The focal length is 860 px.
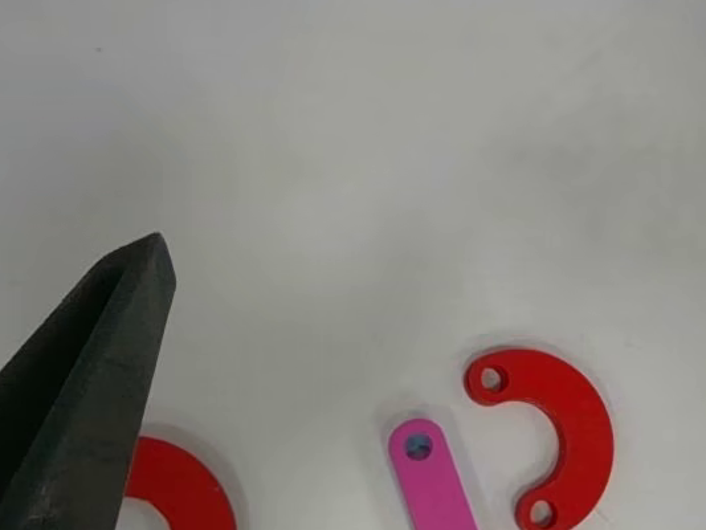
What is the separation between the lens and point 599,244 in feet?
1.049

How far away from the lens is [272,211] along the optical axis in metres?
0.314

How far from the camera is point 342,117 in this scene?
32.4 cm

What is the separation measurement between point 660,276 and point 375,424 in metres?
0.123

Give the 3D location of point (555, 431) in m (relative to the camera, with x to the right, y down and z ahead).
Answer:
(0.074, 0.060, 0.303)

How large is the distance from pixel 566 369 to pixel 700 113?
0.400ft

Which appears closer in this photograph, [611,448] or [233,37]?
[611,448]

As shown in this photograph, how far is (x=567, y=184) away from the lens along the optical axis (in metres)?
0.324

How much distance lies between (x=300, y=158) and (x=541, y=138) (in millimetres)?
93

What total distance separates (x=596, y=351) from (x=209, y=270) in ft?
0.471

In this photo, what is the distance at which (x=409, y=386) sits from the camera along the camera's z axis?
303mm

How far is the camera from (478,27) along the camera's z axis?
1.104 ft

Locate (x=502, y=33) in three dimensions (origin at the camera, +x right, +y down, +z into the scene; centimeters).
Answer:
(6.0, -9.1, 33.6)

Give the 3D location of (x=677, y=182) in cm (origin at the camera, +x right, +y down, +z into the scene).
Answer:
(12.9, -3.3, 32.8)

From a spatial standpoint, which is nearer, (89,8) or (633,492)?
(633,492)

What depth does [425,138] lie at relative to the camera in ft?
1.063

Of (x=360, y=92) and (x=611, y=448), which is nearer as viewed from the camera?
(x=611, y=448)

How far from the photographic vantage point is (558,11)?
340 mm

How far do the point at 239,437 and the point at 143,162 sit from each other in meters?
0.104

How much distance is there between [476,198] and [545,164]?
0.031m

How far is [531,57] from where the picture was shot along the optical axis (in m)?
0.335
